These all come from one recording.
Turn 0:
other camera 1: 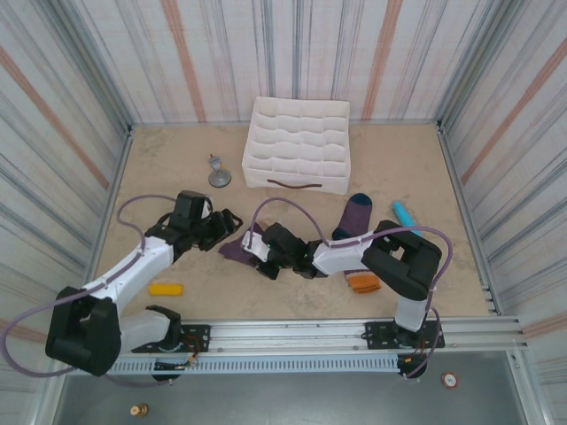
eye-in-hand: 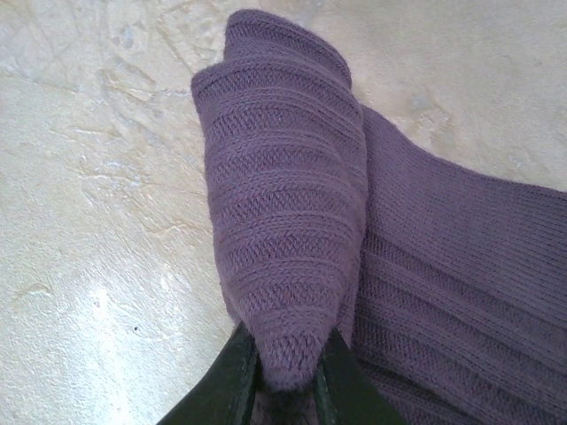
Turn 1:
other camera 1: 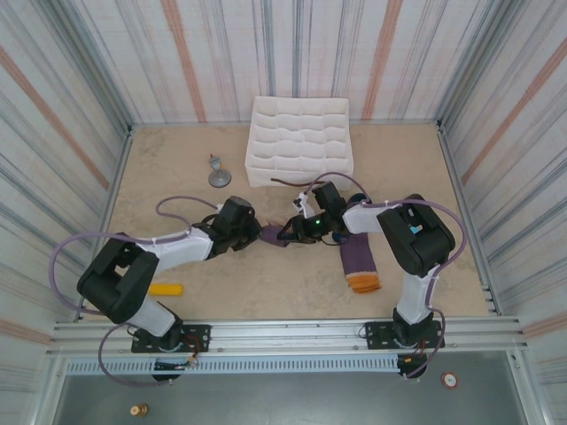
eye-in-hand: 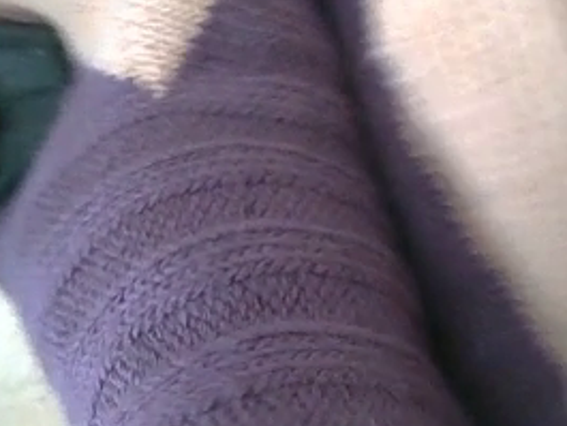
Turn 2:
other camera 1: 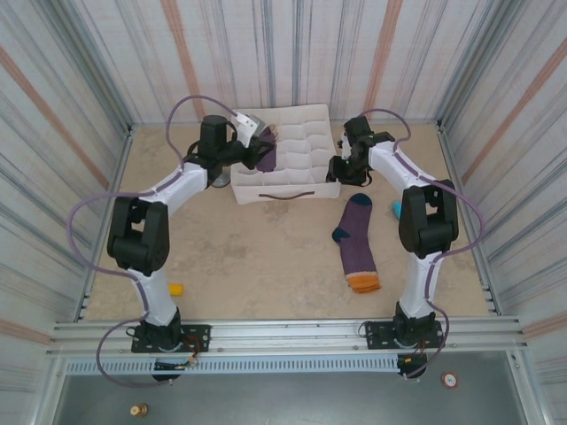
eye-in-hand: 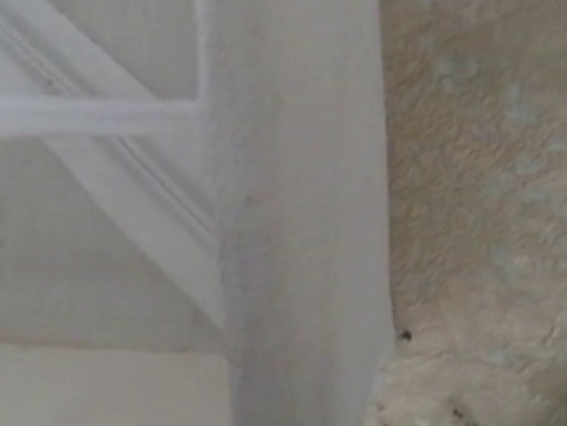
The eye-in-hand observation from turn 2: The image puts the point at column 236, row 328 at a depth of 6.5 in.
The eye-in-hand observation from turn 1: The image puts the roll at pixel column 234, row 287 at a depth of 3.1 in.
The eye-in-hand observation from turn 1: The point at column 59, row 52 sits 4.6 in from the camera.
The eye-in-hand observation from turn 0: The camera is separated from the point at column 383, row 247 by 4.6 in.
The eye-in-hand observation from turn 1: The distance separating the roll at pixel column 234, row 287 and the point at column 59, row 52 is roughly 2.1 in.
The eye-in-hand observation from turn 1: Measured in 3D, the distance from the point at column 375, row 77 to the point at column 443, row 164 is 0.5 in.
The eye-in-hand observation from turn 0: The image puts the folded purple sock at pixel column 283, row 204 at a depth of 3.3 in.
